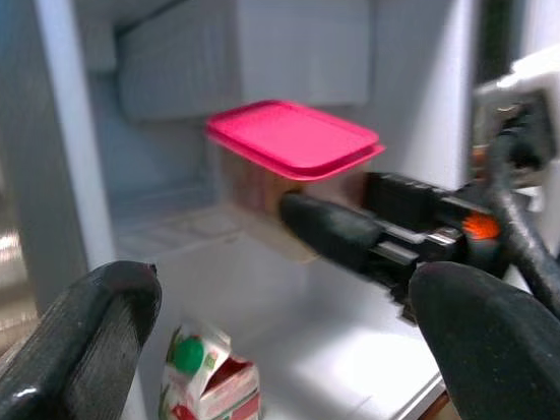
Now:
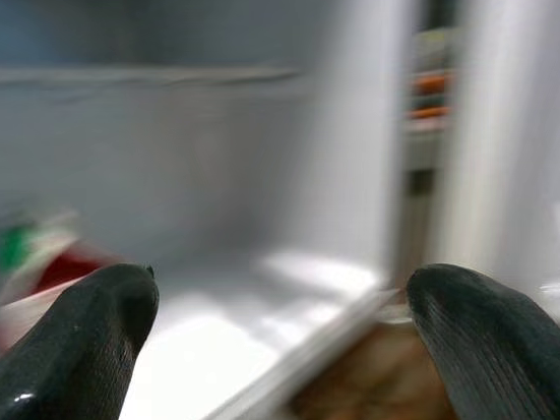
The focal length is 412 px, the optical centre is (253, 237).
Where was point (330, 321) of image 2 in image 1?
[414, 404]
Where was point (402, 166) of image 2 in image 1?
hidden
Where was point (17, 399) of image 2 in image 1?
on the gripper
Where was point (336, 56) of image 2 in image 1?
hidden
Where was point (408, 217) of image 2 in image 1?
hidden
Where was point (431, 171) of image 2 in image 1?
hidden
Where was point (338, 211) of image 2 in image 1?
hidden
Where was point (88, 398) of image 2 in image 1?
on the gripper
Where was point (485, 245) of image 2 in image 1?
hidden
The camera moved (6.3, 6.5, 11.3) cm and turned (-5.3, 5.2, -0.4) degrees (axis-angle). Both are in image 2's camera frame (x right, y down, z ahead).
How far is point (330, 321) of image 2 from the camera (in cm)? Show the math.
In image 1: (414, 404)
Lens distortion: small
Without the rotation = (414, 404) rotated by (5.3, -5.2, 0.4) degrees = (367, 358)
Shift in x = 367 - 330 = 37 px
Pixels from centre = 367 - 253 = 114 px
Depth = (focal length × move right - pixels from centre × move ahead) / shift = (412 × 6.3 - 114 × 11.3) / 37 = (2595.6 - 1288.2) / 37 = 1307.4 / 37 = 35.3 cm
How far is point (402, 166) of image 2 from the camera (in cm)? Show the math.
In image 1: hidden, so can't triangulate
Depth by eye ≈ 33.8 cm
